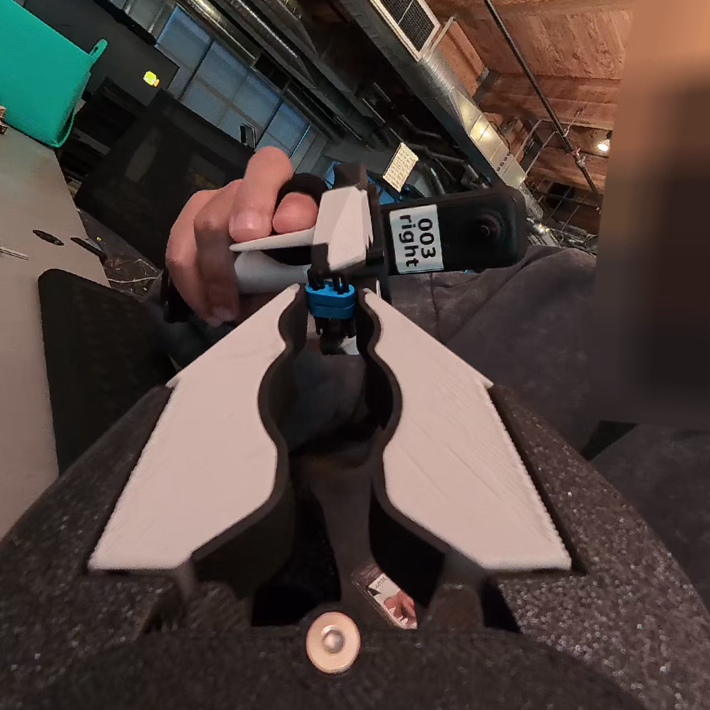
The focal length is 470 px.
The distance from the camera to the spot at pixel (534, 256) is 0.412 m.
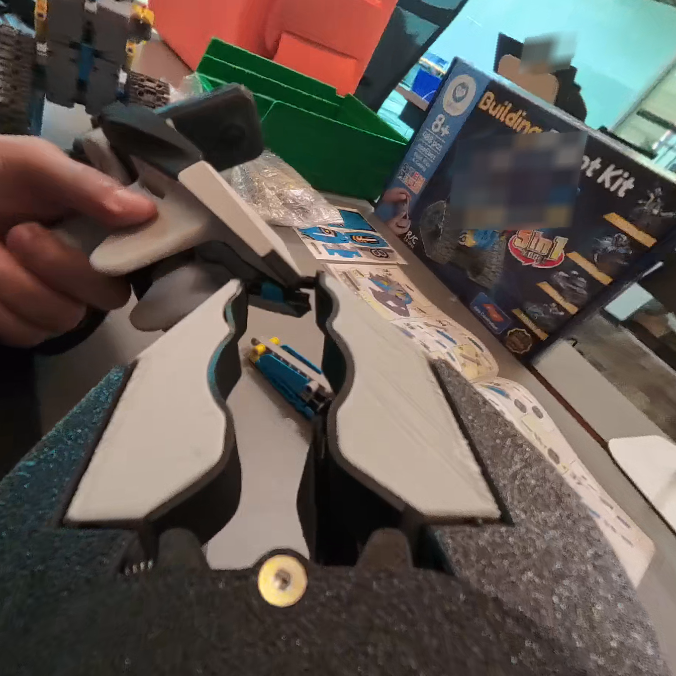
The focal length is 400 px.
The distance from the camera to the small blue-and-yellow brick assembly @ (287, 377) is 0.279 m.
